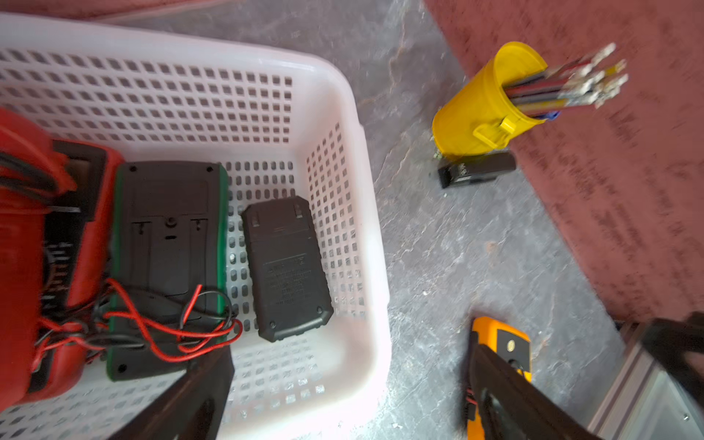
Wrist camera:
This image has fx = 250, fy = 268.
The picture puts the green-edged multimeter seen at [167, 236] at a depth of twenty-one centimetres.
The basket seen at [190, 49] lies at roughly nineteen centimetres from the camera.
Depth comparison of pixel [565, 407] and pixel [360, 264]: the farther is pixel [565, 407].
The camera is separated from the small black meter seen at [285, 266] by twenty-two centimetres.
